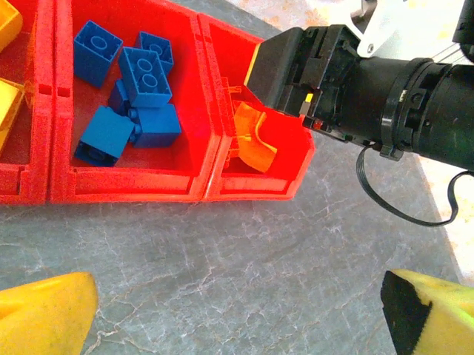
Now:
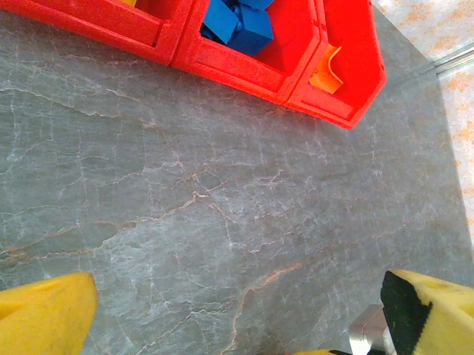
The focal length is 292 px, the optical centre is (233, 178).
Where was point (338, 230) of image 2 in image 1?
[292, 314]
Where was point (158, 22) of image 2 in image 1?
[16, 169]
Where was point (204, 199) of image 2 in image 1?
[113, 336]
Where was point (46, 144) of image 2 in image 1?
out of view
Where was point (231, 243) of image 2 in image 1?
out of view
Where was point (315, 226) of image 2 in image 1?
[261, 320]
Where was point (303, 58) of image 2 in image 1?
[207, 156]
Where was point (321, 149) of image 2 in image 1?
[263, 226]
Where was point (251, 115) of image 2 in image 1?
[170, 214]
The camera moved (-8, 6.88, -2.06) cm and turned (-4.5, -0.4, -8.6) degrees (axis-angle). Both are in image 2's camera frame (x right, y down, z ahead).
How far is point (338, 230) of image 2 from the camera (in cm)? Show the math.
Match in image 1: (292, 314)
Lens distortion: small
Corrected for the turn = (292, 314) rotated by (4.5, 0.4, 8.6) degrees = (273, 294)
Parallax in x = 273 - 338 = -65 px
Pixels from centre = 273 - 233 = 40 px
Depth = (focal length · move right - pixels from centre · move ahead) / parallax = (292 · (-8) - 40 · (-2.06)) / (-65) = (-2336 - (-82.4)) / (-65) = -2253.6 / (-65) = 34.7 cm
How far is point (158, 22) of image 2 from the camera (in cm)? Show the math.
Match in image 1: (16, 169)
Lens distortion: small
Corrected for the turn = (16, 169) rotated by (4.5, 0.4, 8.6) degrees = (23, 114)
Parallax in x = 23 - 158 = -135 px
Pixels from centre = 23 - 233 = -210 px
Depth = (focal length · move right - pixels from centre · move ahead) / parallax = (292 · (-8) - (-210) · (-2.06)) / (-135) = (-2336 - 432.6) / (-135) = -2768.6 / (-135) = 20.5 cm
